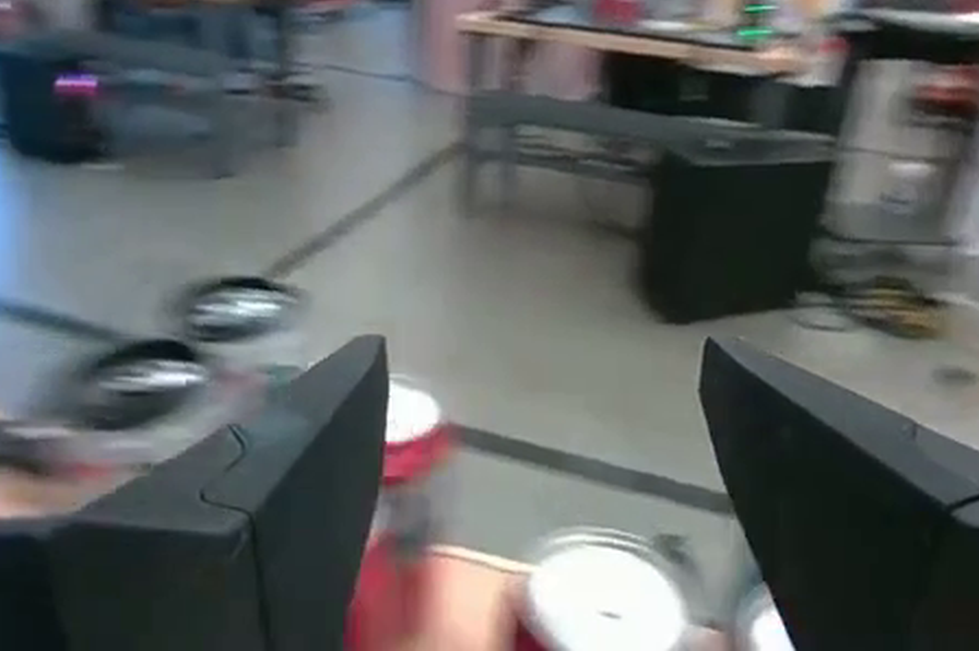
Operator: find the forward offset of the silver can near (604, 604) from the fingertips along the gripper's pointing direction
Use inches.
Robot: 2.8 in
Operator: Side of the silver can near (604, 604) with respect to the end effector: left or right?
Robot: right
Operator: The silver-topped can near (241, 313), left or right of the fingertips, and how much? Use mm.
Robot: left by 119 mm
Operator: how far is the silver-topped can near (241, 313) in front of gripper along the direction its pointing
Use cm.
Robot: 17.5 cm
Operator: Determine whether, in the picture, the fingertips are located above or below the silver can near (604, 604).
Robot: above
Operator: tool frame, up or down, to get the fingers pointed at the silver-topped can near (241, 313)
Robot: down
